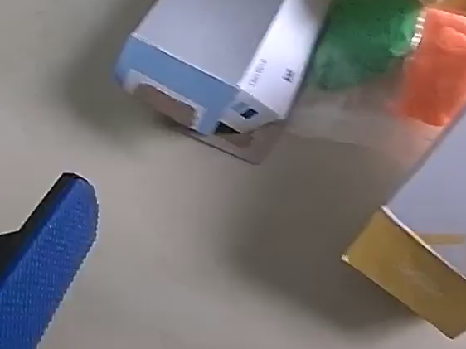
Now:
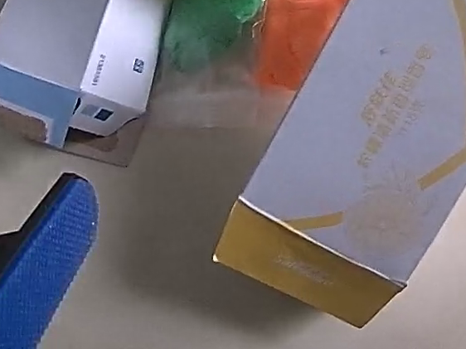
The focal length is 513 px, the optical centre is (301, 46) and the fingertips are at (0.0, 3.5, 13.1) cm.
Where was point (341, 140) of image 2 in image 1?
out of view
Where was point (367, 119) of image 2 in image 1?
out of view
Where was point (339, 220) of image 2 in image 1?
[462, 241]
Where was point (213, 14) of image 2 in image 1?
[368, 44]
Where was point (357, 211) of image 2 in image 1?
out of view
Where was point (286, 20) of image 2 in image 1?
[433, 61]
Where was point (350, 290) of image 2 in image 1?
[455, 303]
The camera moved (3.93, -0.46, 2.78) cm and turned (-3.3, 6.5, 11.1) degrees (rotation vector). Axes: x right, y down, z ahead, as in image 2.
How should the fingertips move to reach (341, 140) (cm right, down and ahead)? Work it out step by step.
Match in image 1: out of view, so can't triangulate
Depth ≈ 15.1 cm
Right of the camera = (x − centre x) × depth / focal length = (341 − 301) × 15.1 / 513 = 1.2 cm
Down from the camera = (y − centre y) × depth / focal length = (140 − 46) × 15.1 / 513 = 2.8 cm
From the fingertips = (right, down, depth) − fingertips = (1.2, 2.8, 15.1) − (0.0, 3.5, 13.1) = (1.2, -0.7, 2.0) cm
Between the fingers? no
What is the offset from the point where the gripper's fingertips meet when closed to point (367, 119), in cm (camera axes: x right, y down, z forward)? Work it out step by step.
Match in image 1: out of view, so can't triangulate
Depth ≈ 15.1 cm
Right of the camera = (x − centre x) × depth / focal length = (367 − 301) × 15.1 / 513 = 1.9 cm
Down from the camera = (y − centre y) × depth / focal length = (119 − 46) × 15.1 / 513 = 2.1 cm
From the fingertips = (right, down, depth) − fingertips = (1.9, 2.1, 15.1) − (0.0, 3.5, 13.1) = (1.9, -1.4, 2.0) cm
Between the fingers? no
